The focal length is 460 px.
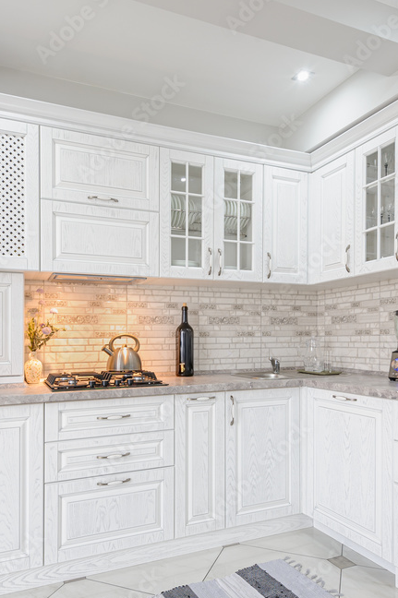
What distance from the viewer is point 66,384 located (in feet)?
7.82

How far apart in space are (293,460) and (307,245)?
150cm

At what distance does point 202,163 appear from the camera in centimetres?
304

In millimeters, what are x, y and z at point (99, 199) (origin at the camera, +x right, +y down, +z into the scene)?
(-583, -573, 2701)

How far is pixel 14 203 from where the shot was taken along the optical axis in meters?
2.50

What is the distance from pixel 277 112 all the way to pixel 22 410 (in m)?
2.73

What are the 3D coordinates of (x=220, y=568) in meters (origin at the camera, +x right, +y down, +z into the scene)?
(0.11, 1.41, 2.38)

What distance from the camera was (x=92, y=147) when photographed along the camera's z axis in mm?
2703

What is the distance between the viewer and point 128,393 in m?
2.42

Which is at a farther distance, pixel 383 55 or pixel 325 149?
pixel 325 149

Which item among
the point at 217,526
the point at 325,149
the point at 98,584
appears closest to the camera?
the point at 98,584

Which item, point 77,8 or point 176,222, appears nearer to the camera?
point 77,8

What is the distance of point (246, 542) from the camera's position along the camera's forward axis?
2.69m

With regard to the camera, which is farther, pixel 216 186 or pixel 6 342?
pixel 216 186

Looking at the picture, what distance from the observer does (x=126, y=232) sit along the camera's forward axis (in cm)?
277

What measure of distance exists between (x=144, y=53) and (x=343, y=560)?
3066mm

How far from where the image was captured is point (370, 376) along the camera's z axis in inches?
120

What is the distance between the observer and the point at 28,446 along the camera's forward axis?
219cm

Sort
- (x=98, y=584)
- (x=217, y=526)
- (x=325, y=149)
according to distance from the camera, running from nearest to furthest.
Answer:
(x=98, y=584), (x=217, y=526), (x=325, y=149)

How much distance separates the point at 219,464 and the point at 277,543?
23.2 inches

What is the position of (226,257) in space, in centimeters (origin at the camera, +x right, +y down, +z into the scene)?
(18, -27, 311)

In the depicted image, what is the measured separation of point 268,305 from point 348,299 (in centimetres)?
59

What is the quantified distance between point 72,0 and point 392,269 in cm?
221
